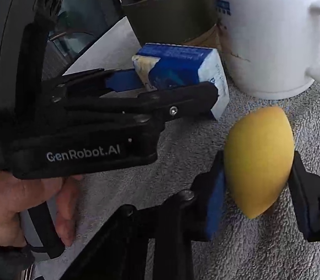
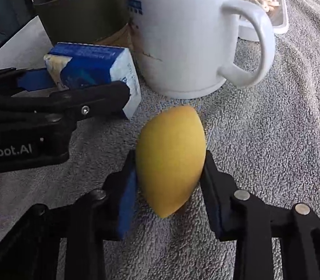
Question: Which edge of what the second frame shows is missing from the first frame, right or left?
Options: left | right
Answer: right

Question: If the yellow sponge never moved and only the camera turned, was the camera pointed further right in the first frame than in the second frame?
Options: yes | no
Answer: no

